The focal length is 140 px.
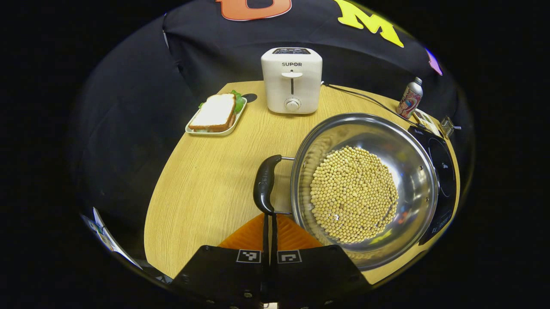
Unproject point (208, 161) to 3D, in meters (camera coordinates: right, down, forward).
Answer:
(-0.127, 0.011, 0.249)

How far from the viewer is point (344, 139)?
0.747 ft

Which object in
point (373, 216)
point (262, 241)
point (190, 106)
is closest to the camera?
point (262, 241)

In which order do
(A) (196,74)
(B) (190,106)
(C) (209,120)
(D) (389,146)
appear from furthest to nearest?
(B) (190,106), (A) (196,74), (C) (209,120), (D) (389,146)

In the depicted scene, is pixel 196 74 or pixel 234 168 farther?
pixel 196 74

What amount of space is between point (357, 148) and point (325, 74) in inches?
15.15

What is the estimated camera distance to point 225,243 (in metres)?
0.077

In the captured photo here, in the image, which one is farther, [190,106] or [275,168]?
[190,106]

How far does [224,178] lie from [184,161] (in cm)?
11.5

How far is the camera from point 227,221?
183 millimetres

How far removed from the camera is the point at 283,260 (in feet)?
0.186

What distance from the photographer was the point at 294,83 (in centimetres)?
23.1

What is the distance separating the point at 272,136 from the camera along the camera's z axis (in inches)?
10.80

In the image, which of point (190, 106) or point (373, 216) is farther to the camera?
point (190, 106)

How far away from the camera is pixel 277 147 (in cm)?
25.7

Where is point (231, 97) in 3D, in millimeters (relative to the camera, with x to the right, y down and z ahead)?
(-105, -169, 306)

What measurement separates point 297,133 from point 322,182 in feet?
0.404

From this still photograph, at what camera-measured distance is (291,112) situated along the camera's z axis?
0.965ft

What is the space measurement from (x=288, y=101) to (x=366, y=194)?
25.4cm

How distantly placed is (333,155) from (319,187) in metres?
0.076

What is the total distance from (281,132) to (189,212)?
249 mm

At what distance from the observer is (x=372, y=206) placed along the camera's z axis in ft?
0.568

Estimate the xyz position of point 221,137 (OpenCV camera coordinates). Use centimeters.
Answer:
(-11.2, -4.9, 28.4)
